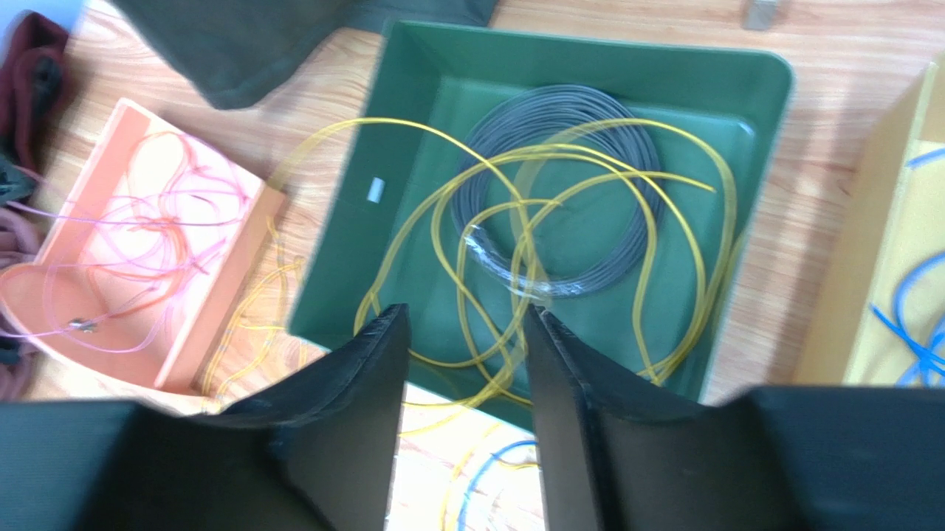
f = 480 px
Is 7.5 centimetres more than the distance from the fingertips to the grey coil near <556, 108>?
Nope.
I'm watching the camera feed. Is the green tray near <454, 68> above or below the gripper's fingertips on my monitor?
Above.
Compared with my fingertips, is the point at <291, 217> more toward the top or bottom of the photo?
Top.
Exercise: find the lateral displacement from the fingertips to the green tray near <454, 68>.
Left 0.7 centimetres.
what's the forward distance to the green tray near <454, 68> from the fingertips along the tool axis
20.1 centimetres.
